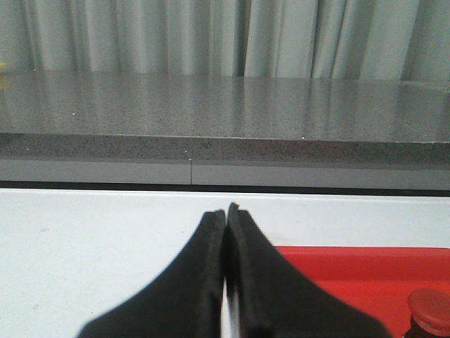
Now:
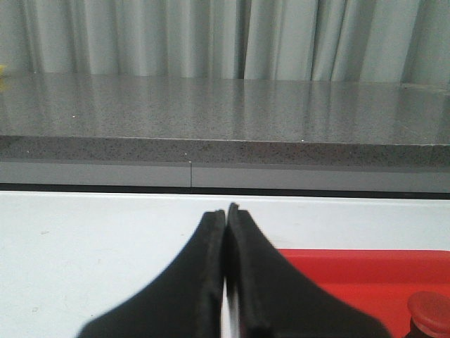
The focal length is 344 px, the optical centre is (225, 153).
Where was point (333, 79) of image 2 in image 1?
[333, 77]
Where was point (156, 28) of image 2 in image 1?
[156, 26]
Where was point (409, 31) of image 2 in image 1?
[410, 29]
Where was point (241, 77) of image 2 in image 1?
[241, 75]
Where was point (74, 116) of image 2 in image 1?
[74, 113]
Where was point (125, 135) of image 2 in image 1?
[125, 132]
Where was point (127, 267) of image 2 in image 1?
[127, 264]
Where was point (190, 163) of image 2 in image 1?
[190, 160]
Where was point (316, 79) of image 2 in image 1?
[316, 76]
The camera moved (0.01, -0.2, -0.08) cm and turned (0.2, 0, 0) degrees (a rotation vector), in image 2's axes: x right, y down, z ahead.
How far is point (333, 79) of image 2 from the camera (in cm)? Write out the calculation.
In image 1: (333, 77)
Lens distortion: small
With the camera's turn undone = (333, 77) rotated by (-0.2, 0, 0) degrees = (333, 78)
Shift in y = 78 − 79 = -1 px, too small to triangulate
Depth ≈ 111.3 cm
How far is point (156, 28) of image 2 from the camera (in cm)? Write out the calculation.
In image 1: (156, 26)
Lens distortion: small
With the camera's turn undone = (156, 26) rotated by (-0.2, 0, 0) degrees = (156, 27)
Shift in y = 27 − 28 = -1 px, too small to triangulate
Depth ≈ 108.1 cm
